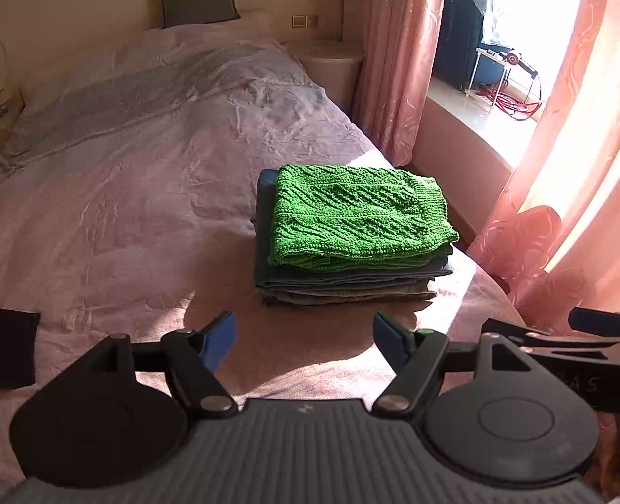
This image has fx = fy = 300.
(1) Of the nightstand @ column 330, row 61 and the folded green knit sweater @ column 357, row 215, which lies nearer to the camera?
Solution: The folded green knit sweater, it seems.
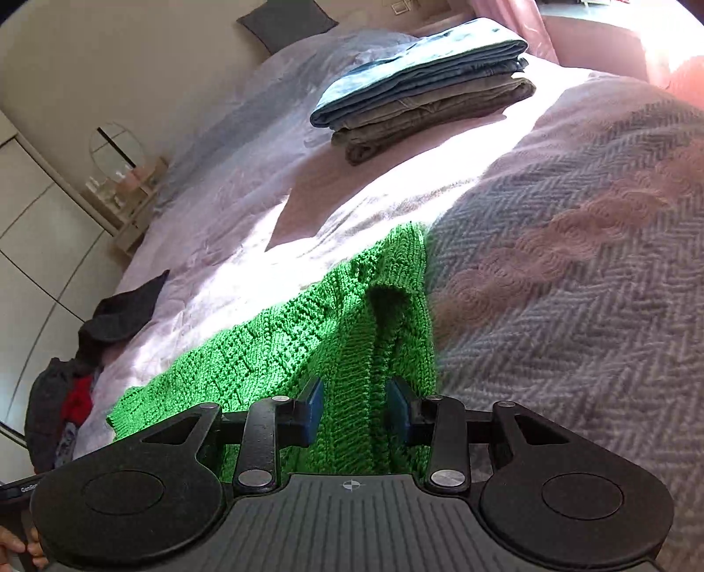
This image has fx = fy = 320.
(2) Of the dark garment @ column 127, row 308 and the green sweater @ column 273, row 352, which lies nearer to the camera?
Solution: The green sweater, it seems.
